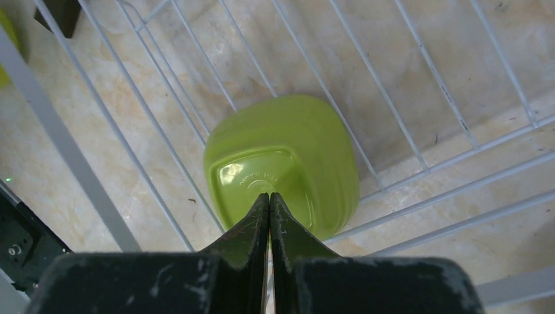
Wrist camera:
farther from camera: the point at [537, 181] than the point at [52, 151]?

No.

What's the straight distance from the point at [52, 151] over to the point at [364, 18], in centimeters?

34 cm.

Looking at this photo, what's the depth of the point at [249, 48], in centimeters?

21 cm.

